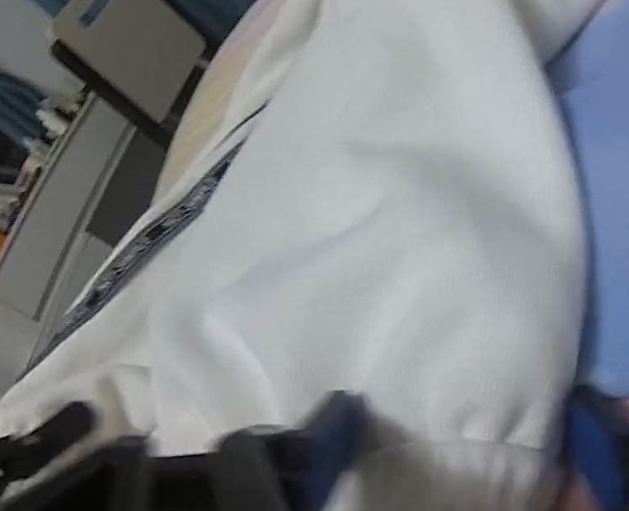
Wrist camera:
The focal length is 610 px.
What's the spatial distance between the surface at (163, 53) and the surface at (136, 101)?
(1) 0.1m
(2) 0.2m
2
Is the surface at (136, 101) more distant from the camera than 3m?
(1) Yes
(2) No
2
The surface at (109, 90) further away than the surface at (116, 215)?
(1) Yes
(2) No
2
